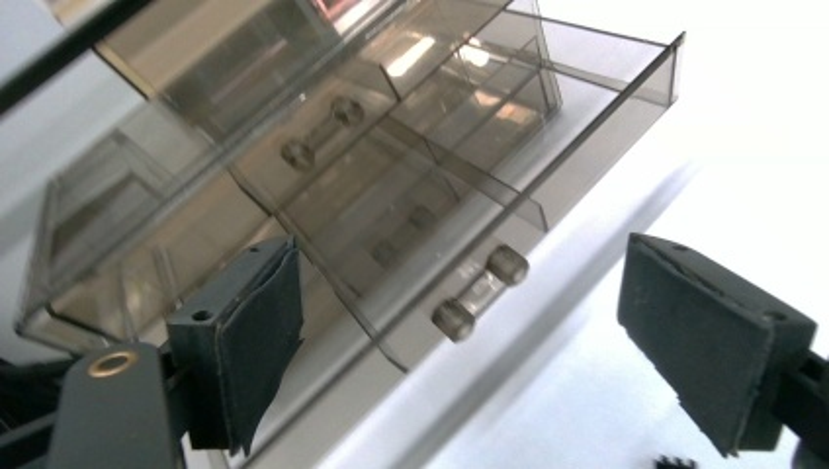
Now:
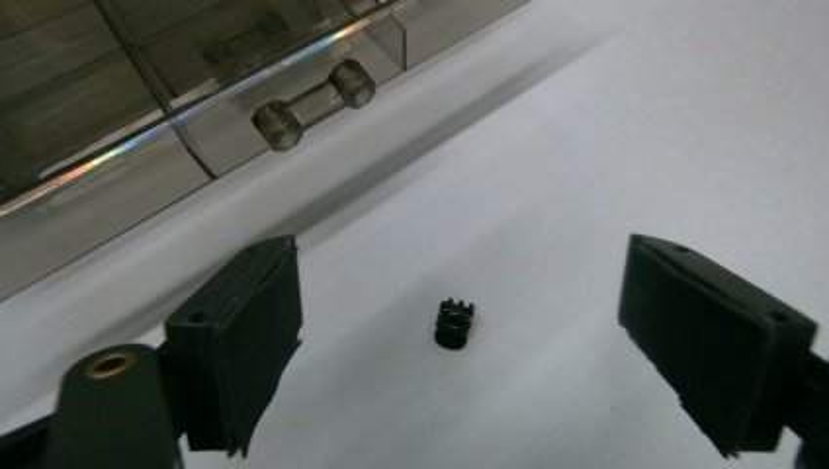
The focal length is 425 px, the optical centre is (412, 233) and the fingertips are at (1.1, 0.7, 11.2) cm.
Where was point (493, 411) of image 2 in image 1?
out of view
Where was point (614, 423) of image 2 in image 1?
out of view
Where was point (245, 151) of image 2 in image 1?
[427, 343]
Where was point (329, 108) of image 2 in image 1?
[493, 293]
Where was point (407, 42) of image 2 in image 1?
[545, 211]
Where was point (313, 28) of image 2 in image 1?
[459, 217]
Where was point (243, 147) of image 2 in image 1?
[425, 340]
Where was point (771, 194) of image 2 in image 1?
out of view
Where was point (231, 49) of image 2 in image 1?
[393, 245]
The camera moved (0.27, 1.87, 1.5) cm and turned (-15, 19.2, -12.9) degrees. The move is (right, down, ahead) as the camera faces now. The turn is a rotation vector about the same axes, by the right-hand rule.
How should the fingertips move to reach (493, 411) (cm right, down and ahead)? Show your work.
Same point in image 1: out of view, so can't triangulate
Depth ~ 12.9 cm
Right of the camera = (x - centre x) * depth / focal length = (493 - 412) * 12.9 / 425 = 2.5 cm
Down from the camera = (y - centre y) * depth / focal length = (411 - 233) * 12.9 / 425 = 5.4 cm
Offset = (right, down, depth) - fingertips = (2.5, 5.4, 12.9) - (1.1, 0.7, 11.2) = (1.4, 4.7, 1.7) cm
Between the fingers? no
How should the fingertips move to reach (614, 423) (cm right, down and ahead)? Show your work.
Same point in image 1: out of view, so can't triangulate
Depth ~ 12.6 cm
Right of the camera = (x - centre x) * depth / focal length = (614 - 412) * 12.6 / 425 = 6.0 cm
Down from the camera = (y - centre y) * depth / focal length = (423 - 233) * 12.6 / 425 = 5.6 cm
Offset = (right, down, depth) - fingertips = (6.0, 5.6, 12.6) - (1.1, 0.7, 11.2) = (4.9, 4.9, 1.4) cm
Between the fingers? no
